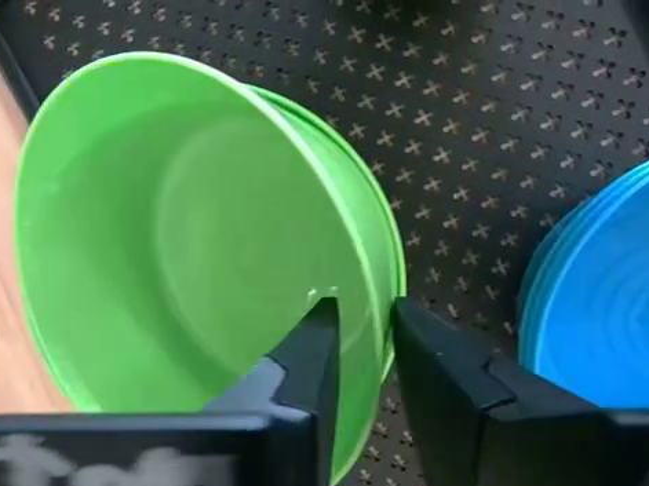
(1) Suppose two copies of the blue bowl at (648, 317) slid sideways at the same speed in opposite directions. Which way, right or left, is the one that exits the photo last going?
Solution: left
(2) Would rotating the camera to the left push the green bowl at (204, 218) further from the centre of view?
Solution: no
